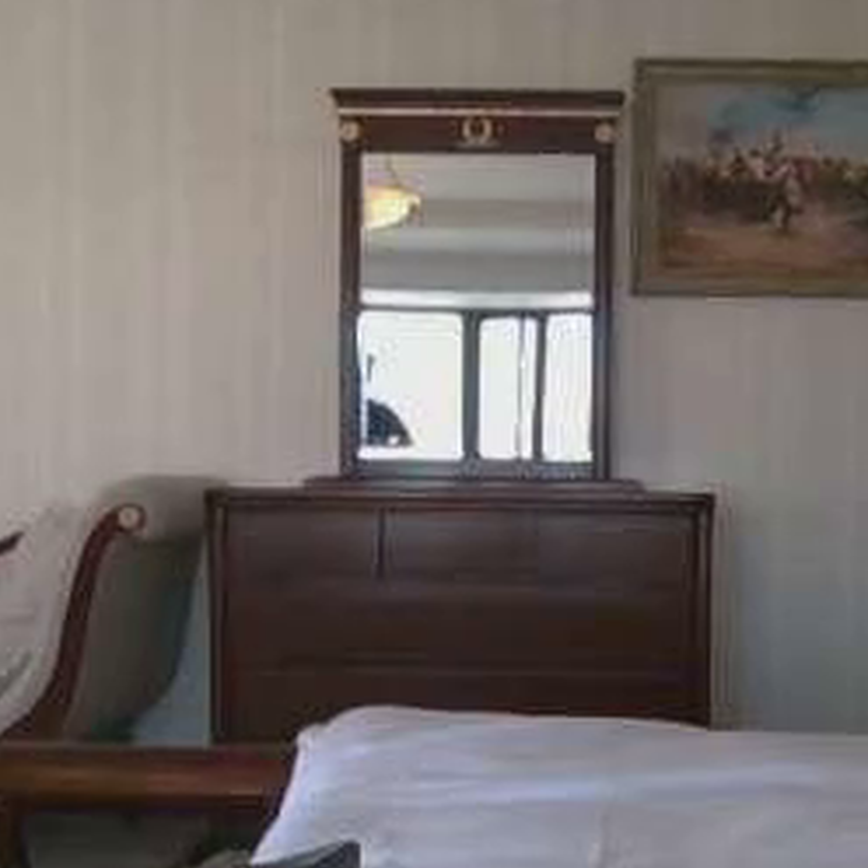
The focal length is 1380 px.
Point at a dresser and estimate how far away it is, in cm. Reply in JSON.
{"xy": [449, 596], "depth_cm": 312.9}
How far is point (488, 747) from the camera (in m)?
1.480
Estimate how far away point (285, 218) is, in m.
3.559
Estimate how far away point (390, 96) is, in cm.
344.7
